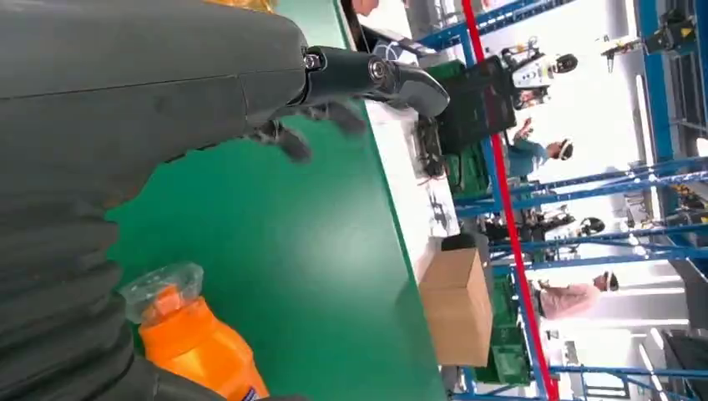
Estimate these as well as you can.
Query: How far would I have to move to get from pixel column 395, row 117 to pixel column 384, row 112 in a straight line? In cm, please.
Result: 7.5 cm
Query: Quick one: depth of pixel column 395, row 117? In cm, please.
Result: 87.0 cm
Query: how far away is pixel column 384, row 112 from the camera in this shot
In cm, please.
Result: 80.2 cm
